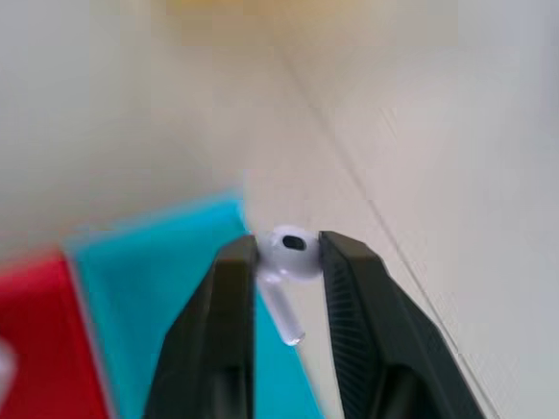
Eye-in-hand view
**Depth check: is the spot at pixel (303, 124) in front of the spot at pixel (216, 304) from the camera's point of view? True or false?**
false

**Which object, the spot at pixel (407, 261) or the spot at pixel (230, 268), has more distance to the camera?**
the spot at pixel (407, 261)

**Not the pixel distance, the real one: how far is the spot at pixel (303, 124) from the spot at pixel (306, 204)?**
5.4 cm

**Of the spot at pixel (306, 204) and the spot at pixel (334, 246), which has the smaller depth?**
the spot at pixel (334, 246)

**What is the distance between the camera and the spot at pixel (225, 272)?**
7.4 cm

